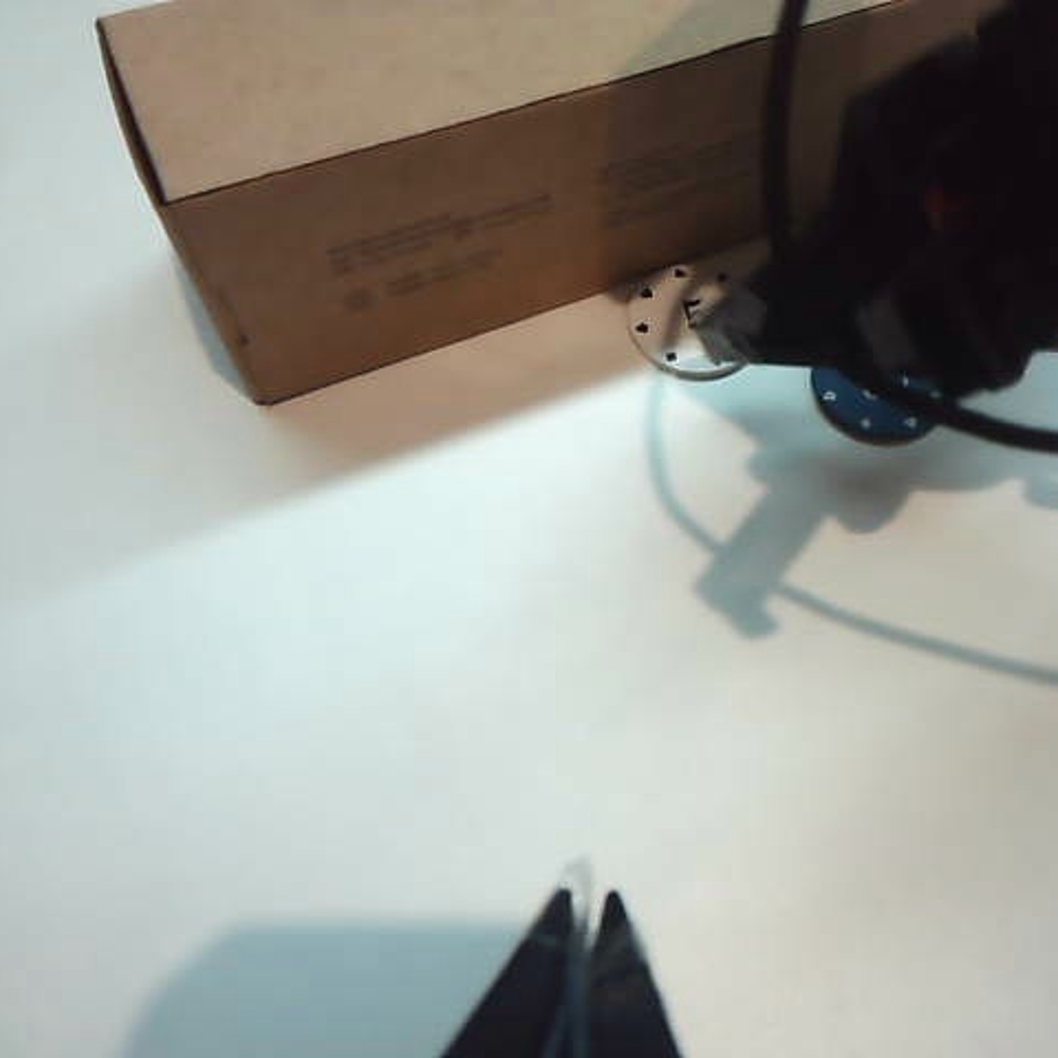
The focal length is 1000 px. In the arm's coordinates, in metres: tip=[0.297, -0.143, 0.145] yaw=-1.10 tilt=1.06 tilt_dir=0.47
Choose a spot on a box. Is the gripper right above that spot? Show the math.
Box: pixel (384, 181)
Where the gripper would land: (617, 1047)
Error right in the image ≈ -0.057 m
Error up in the image ≈ 0.159 m
Image right, in the arm's axes = (cos(yaw), sin(yaw)) = (cos(-1.10), sin(-1.10)) = (0.454, -0.891)
Image up, in the arm's axes = (-sin(yaw), cos(yaw)) = (0.891, 0.454)
Move = error right * image right + error up * image up = -0.057 * (0.454, -0.891) + 0.159 * (0.891, 0.454) = (0.116, 0.123) m
Goal = tip + move = (0.297, -0.143) + (0.116, 0.123) = (0.413, -0.020) m
Length of the move = sqrt(0.116^2 + 0.123^2) = 0.169 m
Lined up (within 0.02 m)? 0.169 >= 0.02, so no
